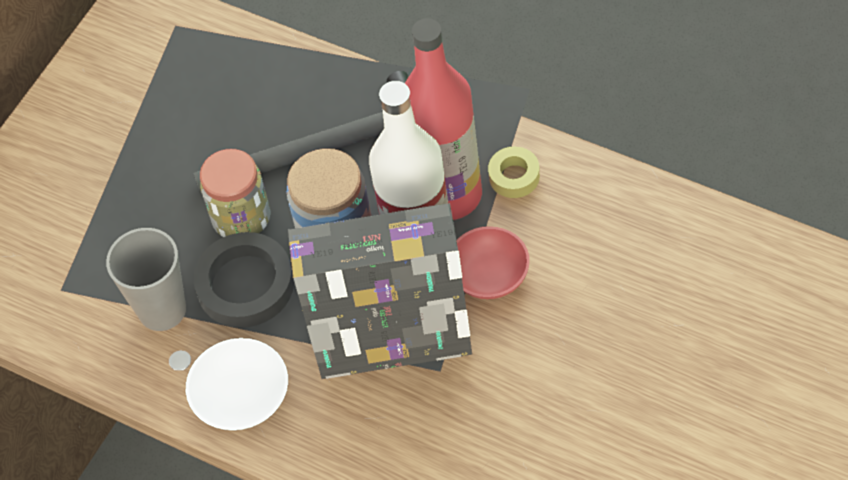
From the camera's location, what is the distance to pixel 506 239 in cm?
225.8

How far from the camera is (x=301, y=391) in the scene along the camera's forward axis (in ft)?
7.209

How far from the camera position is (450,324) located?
7.024ft

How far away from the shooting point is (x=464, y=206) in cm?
228.3

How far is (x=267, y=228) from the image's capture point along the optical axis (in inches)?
91.07

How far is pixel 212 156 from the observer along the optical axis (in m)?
2.257

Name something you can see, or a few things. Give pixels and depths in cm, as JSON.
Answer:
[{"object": "bowl", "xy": [492, 262], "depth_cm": 225.8}, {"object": "jar", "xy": [234, 193], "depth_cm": 222.9}]

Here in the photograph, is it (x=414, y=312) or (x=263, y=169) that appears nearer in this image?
(x=414, y=312)

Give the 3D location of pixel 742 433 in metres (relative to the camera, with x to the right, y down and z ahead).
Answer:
(0.334, 0.203, 2.125)

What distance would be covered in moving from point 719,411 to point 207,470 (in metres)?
1.172

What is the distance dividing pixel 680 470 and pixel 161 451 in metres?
1.225

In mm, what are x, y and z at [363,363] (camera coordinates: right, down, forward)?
(-65, 133, 2185)

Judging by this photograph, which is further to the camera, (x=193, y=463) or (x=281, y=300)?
(x=193, y=463)

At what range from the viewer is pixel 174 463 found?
10.227ft

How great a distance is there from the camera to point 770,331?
7.174 ft

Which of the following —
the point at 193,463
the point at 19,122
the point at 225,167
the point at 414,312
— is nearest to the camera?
the point at 414,312

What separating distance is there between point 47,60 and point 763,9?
55.24 inches

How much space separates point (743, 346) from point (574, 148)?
0.319 meters
